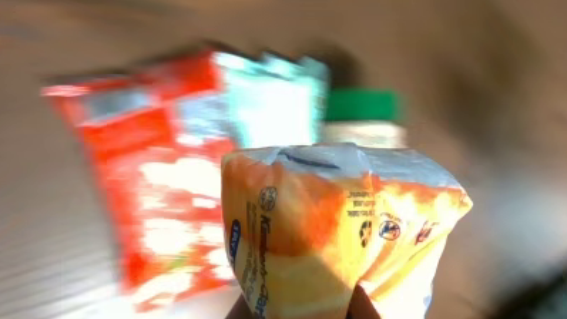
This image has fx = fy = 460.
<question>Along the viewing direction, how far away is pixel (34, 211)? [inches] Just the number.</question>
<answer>11.6</answer>
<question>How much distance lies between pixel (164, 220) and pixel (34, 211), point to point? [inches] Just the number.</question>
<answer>3.2</answer>
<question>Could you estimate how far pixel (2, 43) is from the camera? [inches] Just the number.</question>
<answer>11.1</answer>
